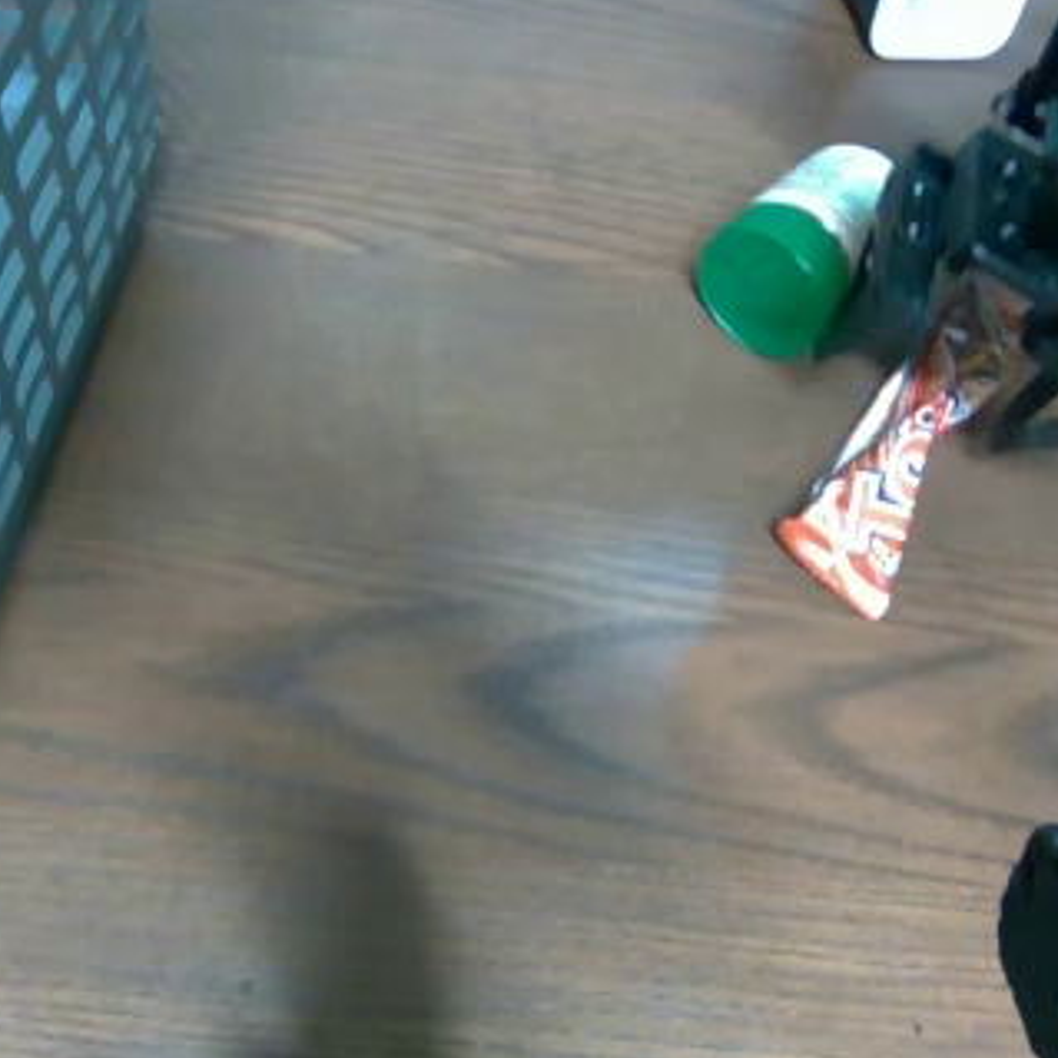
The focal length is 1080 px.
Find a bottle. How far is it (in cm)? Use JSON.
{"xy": [784, 253], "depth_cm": 44.8}
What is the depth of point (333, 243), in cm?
51.5
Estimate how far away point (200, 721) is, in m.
0.393
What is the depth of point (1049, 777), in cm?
41.0
